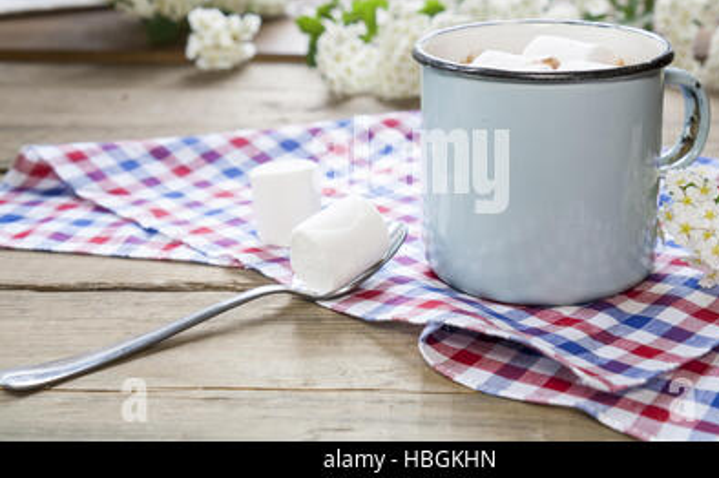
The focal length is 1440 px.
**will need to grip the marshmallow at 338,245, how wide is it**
Around 2.3 centimeters across.

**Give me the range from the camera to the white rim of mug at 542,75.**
I'd say 42.6 centimeters.

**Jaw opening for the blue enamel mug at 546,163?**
My estimate is 9.1 centimeters.

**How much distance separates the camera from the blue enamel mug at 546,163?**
It's 43.5 centimeters away.

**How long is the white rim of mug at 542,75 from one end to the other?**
8.2 centimeters end to end.

